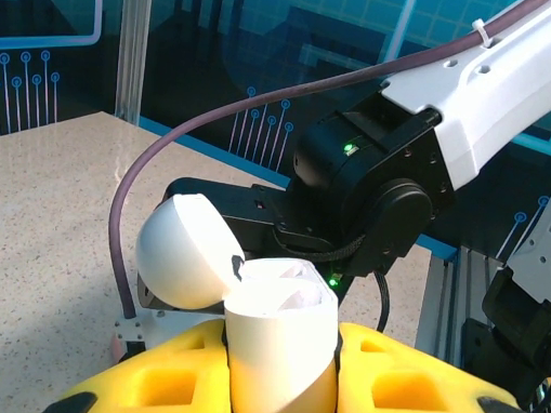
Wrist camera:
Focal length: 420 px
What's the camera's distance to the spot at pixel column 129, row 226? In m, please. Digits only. 0.56
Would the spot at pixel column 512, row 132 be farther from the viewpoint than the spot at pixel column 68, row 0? No.
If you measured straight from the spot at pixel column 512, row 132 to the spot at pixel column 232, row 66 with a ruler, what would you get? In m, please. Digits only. 0.65
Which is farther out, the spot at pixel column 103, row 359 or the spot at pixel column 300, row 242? spot at pixel column 103, row 359
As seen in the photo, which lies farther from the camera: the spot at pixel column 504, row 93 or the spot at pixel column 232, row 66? spot at pixel column 232, row 66
